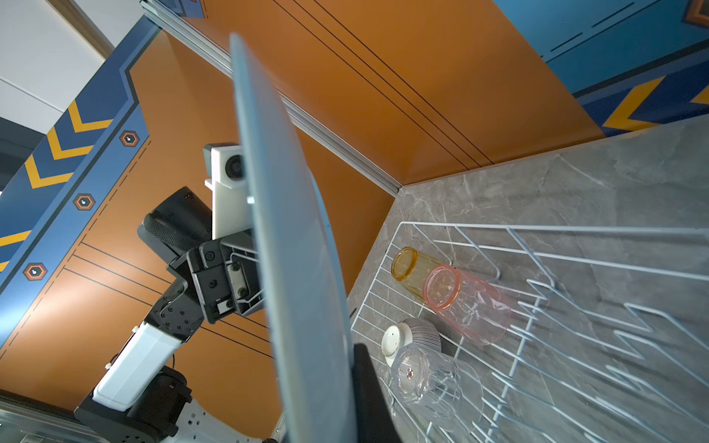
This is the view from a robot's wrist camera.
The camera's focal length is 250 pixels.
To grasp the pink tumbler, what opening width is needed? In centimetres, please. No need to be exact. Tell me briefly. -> The physical width of the pink tumbler comes out to 7 centimetres.
